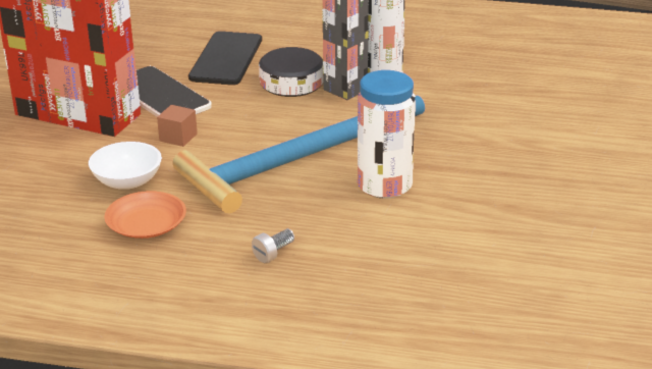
Taking depth into account, the box at 344,18 and the bowl at 125,164 are 1 foot apart.
The Euclidean distance from the spot at 123,107 to the bolt at 270,245 measures 1 foot.
Along the camera's viewing axis, the box at 344,18 is 5 feet out.
Relative to the camera, the phone at 166,93 sits at a depth of 5 feet.
The range from the camera to the bolt at 270,245 is 4 feet.
